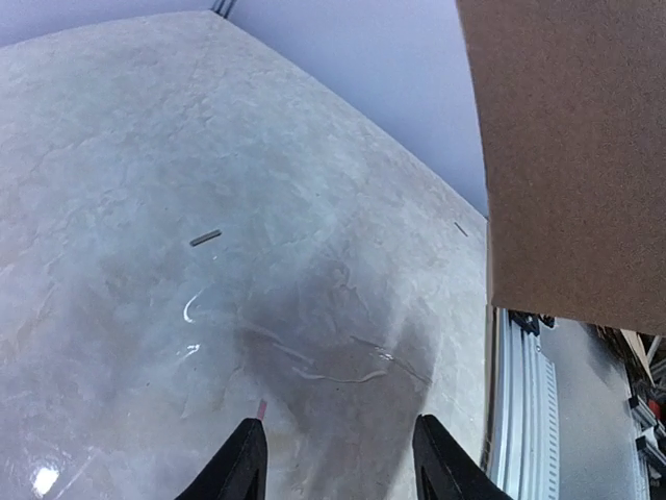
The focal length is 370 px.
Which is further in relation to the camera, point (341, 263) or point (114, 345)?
point (341, 263)

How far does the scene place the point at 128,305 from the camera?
8.61 inches

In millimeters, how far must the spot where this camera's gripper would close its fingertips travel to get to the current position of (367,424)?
193

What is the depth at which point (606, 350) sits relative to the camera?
671mm

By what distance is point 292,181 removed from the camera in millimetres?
398

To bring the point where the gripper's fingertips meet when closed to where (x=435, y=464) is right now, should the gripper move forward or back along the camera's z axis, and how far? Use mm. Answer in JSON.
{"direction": "back", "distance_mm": 23}

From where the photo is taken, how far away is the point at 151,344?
21.3 cm

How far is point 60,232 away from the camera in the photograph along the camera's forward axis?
215mm

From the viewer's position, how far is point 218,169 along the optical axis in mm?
344

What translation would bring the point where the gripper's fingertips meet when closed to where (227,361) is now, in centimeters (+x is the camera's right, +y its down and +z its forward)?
(-7.4, 2.5, 14.3)

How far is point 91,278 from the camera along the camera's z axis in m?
0.212

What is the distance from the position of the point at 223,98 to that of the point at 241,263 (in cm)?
25.0

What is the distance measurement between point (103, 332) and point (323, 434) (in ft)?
0.542

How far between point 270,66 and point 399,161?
10.70 inches

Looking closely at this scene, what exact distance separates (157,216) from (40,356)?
0.146 m

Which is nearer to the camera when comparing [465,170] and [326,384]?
[326,384]

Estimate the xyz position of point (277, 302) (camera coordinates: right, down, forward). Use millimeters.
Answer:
(-46, 42, 292)

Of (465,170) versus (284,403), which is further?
(465,170)

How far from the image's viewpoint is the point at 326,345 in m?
0.292

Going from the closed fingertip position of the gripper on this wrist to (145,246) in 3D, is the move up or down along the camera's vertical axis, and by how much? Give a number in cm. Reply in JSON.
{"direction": "up", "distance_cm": 5.4}

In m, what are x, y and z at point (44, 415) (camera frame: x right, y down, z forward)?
(-0.163, 0.092, 0.147)

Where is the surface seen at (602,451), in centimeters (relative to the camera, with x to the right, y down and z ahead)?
(43.9, 32.9, 42.6)

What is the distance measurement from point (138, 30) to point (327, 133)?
0.331m

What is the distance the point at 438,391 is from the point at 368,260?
0.500 feet

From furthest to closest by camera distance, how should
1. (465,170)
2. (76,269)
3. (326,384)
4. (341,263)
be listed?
(465,170) → (341,263) → (326,384) → (76,269)

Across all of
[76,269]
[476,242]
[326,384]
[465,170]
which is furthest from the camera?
[465,170]

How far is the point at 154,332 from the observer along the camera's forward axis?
219mm
